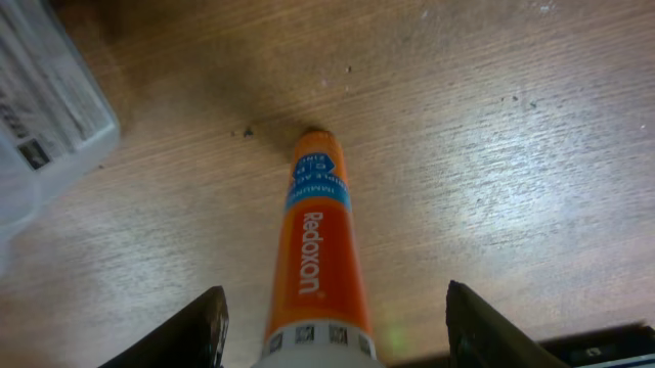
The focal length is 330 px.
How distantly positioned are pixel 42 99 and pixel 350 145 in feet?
0.448

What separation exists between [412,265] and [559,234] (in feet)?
0.318

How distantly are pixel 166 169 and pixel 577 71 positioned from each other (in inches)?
8.89

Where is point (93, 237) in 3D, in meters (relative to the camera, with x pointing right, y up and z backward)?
(-0.149, -0.035, -0.212)

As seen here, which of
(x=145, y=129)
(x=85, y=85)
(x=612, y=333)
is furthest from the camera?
(x=612, y=333)

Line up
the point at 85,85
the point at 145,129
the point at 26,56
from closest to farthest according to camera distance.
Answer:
1. the point at 26,56
2. the point at 85,85
3. the point at 145,129

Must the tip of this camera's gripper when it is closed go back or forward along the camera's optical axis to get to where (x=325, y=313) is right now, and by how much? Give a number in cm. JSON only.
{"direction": "back", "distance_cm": 2.0}

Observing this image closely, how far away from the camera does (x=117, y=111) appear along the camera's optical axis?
174 mm

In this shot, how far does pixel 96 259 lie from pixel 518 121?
27.5 centimetres

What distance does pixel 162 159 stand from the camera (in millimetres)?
187

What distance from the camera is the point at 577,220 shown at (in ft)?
0.691

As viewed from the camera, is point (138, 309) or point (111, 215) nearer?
point (111, 215)

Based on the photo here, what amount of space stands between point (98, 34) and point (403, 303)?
0.806ft

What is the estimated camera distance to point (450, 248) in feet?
0.722

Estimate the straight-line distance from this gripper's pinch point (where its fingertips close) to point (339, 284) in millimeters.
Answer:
15

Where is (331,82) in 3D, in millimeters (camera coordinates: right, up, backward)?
(3, 51, -168)

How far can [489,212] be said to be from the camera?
0.207 m

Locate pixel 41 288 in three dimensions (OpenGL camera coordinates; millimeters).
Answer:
(-201, -75, -233)

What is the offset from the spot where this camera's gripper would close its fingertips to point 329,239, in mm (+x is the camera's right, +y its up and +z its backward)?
(2, 18, -4)

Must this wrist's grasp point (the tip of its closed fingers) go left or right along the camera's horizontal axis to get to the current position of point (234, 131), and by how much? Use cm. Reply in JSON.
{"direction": "left", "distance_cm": 4.8}

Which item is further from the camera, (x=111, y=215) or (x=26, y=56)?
(x=111, y=215)

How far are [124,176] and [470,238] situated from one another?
21.7 centimetres

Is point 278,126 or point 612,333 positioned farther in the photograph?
point 612,333

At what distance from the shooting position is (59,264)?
0.730 ft

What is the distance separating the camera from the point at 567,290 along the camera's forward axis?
241 millimetres

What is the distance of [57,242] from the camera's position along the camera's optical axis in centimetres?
21.4

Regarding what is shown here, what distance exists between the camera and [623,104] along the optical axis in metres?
0.175
